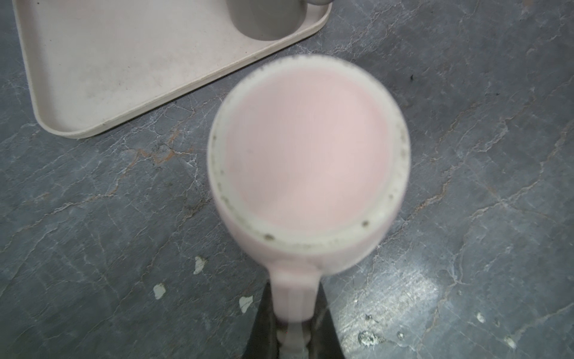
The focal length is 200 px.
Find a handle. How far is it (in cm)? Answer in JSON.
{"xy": [294, 277], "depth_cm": 5.3}
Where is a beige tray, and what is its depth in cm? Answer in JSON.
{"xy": [114, 56], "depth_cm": 18.6}
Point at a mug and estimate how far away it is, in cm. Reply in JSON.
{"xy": [268, 20], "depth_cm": 17.4}
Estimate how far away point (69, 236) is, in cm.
14.6
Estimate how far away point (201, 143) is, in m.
0.166
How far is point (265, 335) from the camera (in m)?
0.060
